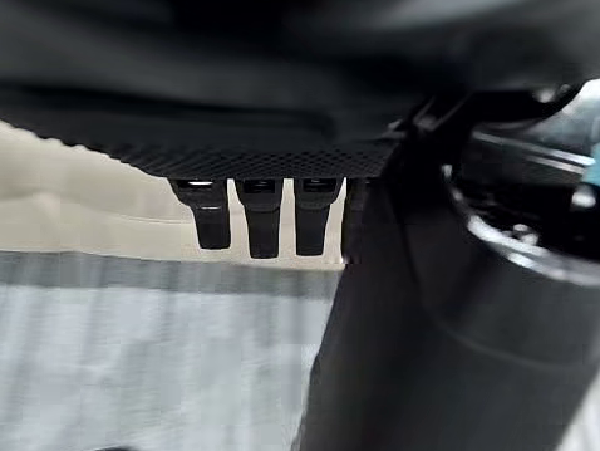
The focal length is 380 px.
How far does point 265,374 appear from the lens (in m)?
0.670

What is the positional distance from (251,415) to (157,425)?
0.148 meters

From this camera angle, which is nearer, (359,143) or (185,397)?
(359,143)

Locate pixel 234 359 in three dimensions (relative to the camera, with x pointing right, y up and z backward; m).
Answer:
(-0.114, -0.232, -0.663)

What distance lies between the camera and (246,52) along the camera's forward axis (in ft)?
0.169

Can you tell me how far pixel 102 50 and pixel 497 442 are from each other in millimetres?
85

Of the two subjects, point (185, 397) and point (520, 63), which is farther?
point (185, 397)

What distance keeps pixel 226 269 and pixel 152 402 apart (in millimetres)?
243

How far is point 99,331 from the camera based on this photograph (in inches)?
24.36

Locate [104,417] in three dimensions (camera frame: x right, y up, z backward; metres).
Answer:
(-0.298, -0.293, -0.588)

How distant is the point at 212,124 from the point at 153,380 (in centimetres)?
65.6

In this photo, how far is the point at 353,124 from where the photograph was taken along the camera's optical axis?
63 millimetres

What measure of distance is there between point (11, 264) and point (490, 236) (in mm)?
747

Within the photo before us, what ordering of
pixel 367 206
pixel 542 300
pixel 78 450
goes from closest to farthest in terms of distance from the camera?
1. pixel 542 300
2. pixel 367 206
3. pixel 78 450

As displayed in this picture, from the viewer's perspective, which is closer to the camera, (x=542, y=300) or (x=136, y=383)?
(x=542, y=300)

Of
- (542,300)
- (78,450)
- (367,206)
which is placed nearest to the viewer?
(542,300)

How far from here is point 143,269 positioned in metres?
0.668

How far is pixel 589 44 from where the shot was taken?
49mm

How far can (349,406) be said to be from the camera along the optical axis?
7.3 centimetres

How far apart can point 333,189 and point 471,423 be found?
2.97 inches

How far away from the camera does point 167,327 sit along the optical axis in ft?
2.133

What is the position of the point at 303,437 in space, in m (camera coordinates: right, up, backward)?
(0.001, -0.050, -0.091)

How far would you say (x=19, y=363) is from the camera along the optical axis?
57.8 centimetres
